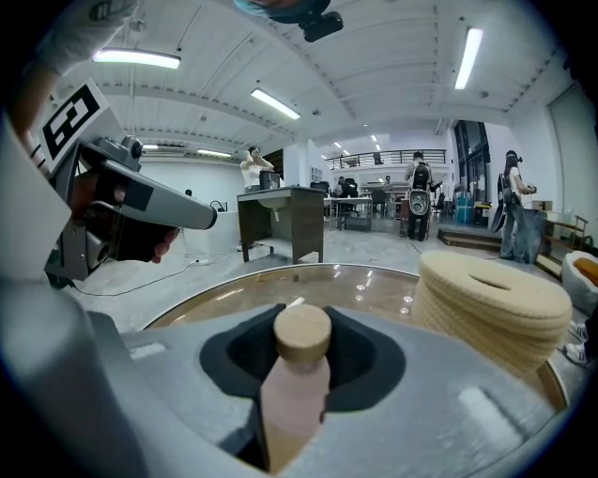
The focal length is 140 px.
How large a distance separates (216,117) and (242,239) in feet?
11.142

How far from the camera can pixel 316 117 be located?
9.503 ft

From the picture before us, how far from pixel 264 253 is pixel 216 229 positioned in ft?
2.711

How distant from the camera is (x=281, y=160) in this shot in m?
4.836

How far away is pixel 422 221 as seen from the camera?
6.600ft

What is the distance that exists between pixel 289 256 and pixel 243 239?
588 mm

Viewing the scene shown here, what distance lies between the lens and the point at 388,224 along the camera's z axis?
9.638 ft

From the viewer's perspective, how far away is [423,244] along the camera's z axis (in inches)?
74.61

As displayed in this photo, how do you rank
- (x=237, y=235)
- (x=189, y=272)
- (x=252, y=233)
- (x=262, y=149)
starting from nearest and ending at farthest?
(x=189, y=272) → (x=252, y=233) → (x=237, y=235) → (x=262, y=149)

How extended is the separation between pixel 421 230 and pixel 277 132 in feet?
13.981

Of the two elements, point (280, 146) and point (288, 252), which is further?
point (280, 146)

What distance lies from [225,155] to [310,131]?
3073 mm

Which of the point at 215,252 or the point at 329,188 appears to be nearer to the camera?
the point at 215,252

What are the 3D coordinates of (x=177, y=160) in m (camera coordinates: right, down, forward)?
(-4.298, -2.740, 3.681)

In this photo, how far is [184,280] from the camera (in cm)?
110.7

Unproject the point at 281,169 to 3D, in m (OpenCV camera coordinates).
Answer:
(-0.677, -2.602, 4.931)

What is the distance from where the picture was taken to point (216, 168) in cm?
490.0

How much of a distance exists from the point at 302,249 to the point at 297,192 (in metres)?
0.457

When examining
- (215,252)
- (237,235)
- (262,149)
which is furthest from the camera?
(262,149)

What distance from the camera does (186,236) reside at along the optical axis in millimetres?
2003

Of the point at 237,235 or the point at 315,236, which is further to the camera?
the point at 237,235

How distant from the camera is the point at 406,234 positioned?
2.542 metres

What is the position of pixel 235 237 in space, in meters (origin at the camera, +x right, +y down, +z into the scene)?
(-1.053, -0.027, 2.218)
